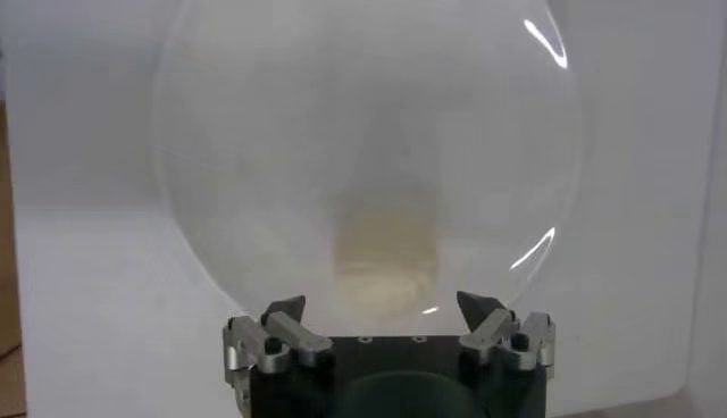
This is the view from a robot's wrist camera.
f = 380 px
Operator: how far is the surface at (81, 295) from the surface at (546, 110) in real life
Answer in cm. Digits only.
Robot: 36.6
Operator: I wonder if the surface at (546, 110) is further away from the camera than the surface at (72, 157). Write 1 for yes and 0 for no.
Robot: 1
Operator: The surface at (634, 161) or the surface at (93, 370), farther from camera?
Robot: surface at (634, 161)
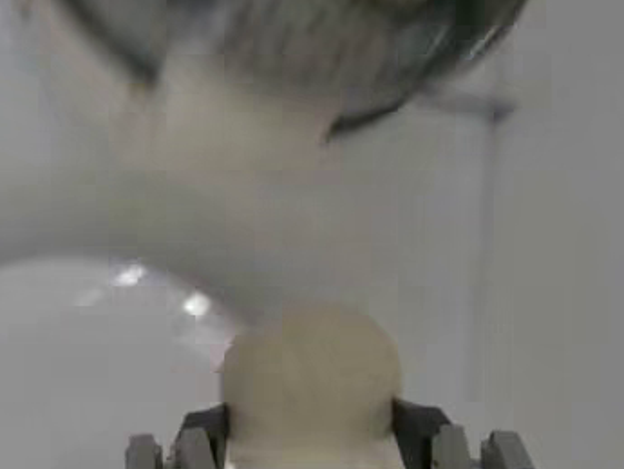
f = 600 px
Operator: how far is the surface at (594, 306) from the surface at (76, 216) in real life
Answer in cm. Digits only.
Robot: 40.3
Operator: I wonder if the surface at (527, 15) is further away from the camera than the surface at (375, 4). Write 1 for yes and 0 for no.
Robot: 1
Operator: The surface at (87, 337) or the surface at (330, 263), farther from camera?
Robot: surface at (330, 263)
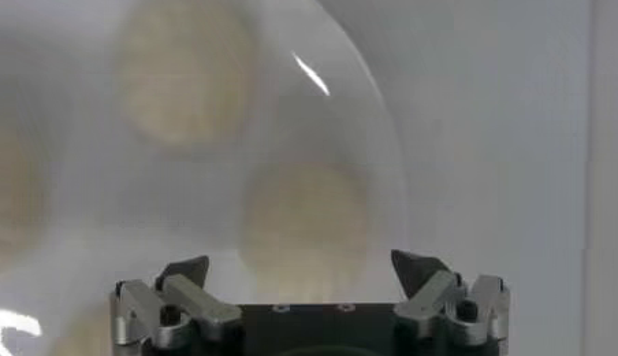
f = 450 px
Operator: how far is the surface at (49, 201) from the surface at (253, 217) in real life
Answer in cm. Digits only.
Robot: 11.1
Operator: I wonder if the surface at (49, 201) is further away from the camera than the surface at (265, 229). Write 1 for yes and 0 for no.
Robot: 0
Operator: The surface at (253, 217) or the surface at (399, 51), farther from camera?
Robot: surface at (399, 51)
